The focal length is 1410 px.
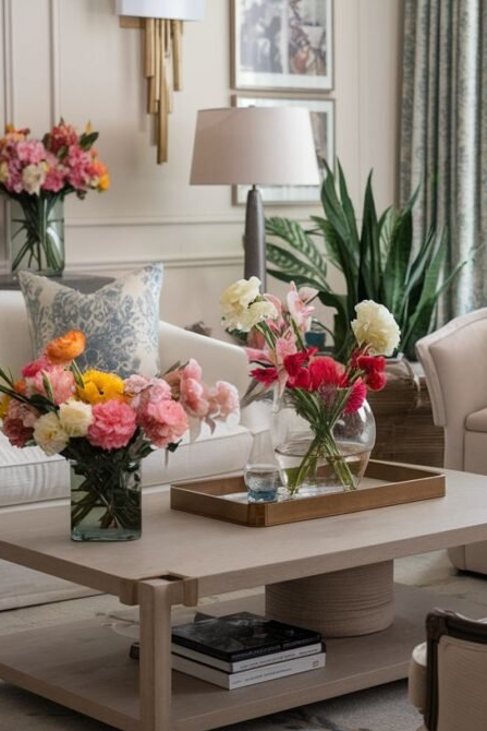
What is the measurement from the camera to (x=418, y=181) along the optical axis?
648 cm

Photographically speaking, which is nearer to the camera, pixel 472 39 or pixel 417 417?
pixel 417 417

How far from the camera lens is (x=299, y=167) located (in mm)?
5474

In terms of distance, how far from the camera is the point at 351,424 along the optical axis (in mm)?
3238

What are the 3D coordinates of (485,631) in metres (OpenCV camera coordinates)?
(0.36, 0.40, 2.14)

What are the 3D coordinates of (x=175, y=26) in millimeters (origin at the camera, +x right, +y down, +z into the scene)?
(-276, -1385, 5738)

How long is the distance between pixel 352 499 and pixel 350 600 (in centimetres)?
25

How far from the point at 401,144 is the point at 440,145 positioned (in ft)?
0.87

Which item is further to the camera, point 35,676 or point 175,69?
point 175,69

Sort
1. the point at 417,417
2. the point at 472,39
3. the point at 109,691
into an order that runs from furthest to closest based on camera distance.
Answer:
1. the point at 472,39
2. the point at 417,417
3. the point at 109,691

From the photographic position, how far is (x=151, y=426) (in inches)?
114

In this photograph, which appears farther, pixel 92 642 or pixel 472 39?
pixel 472 39

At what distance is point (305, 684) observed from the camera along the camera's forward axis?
9.83 ft

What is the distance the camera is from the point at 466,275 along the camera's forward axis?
6.31m

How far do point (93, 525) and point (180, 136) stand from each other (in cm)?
317

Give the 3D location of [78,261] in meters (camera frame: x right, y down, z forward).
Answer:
(-0.65, -0.41, 5.59)

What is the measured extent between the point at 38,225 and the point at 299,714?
2616mm

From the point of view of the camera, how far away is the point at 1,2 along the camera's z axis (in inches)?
210

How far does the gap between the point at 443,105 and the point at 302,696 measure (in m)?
3.95

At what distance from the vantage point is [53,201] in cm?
526

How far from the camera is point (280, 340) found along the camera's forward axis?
3110 millimetres

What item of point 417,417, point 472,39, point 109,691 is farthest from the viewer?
point 472,39

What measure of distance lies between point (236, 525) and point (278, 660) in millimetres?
301
